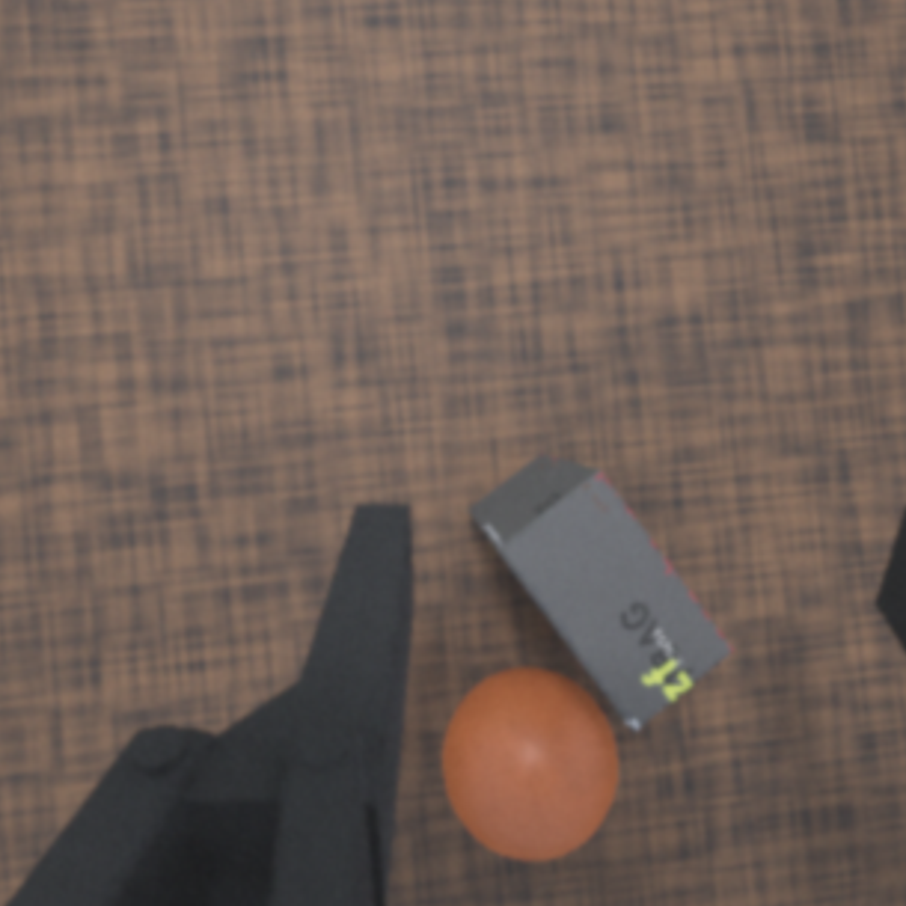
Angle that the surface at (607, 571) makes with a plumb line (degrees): 90
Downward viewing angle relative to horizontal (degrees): 85
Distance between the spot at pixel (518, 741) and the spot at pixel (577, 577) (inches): 2
